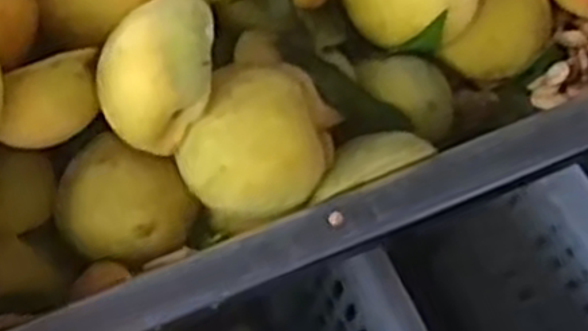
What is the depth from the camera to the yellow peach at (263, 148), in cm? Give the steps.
Edge pixels: (253, 65), (253, 228)
True size parallel to the image plane ≈ 6.6 cm
Size in pixels = 228 − 65 = 163 px
Focal length ≈ 1020 px
Distance from the camera = focal length × true size / size in pixels = 1020 × 6.6 / 163 = 41.3 cm
